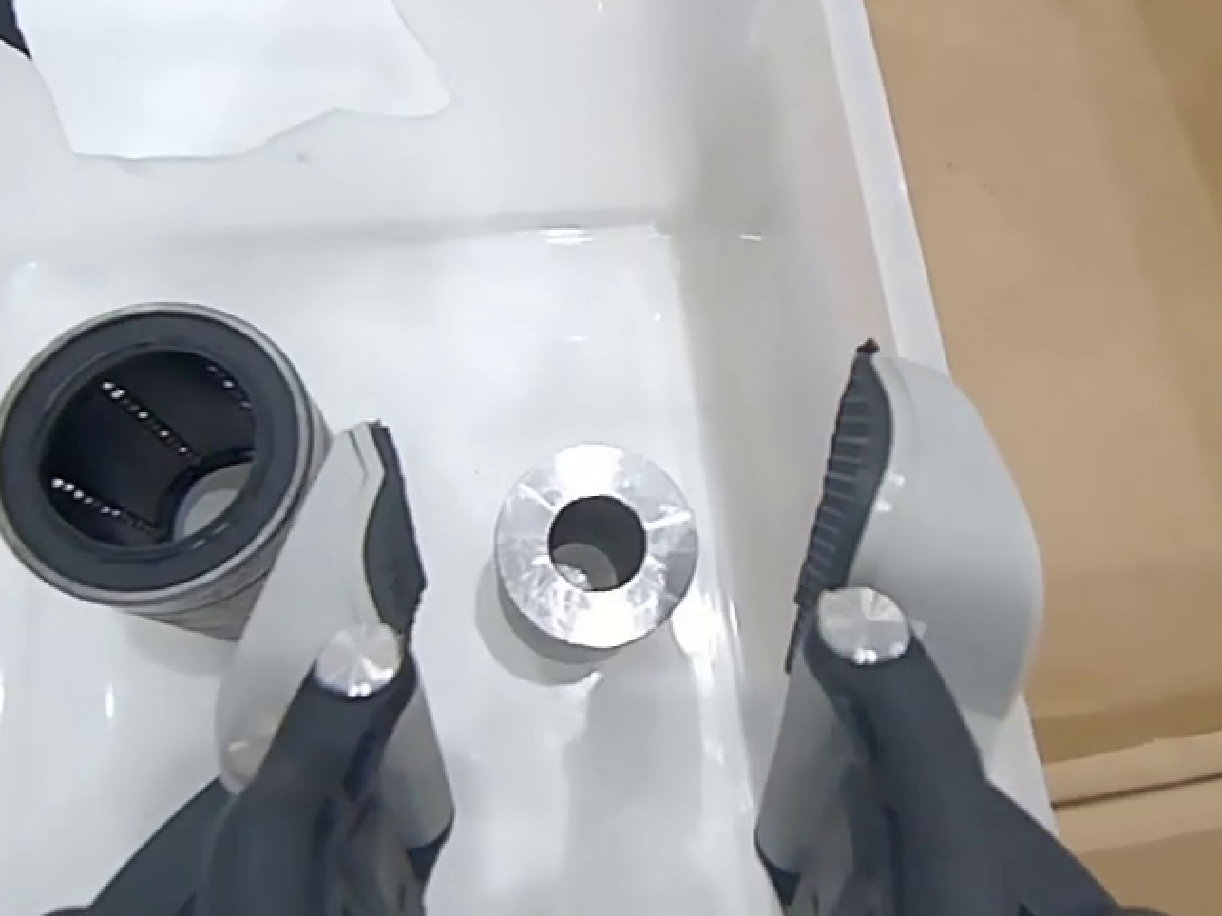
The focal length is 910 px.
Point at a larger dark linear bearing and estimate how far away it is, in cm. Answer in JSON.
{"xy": [154, 453], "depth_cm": 18.5}
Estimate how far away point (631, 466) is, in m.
0.176
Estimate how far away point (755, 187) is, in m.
0.199
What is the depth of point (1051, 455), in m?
0.243
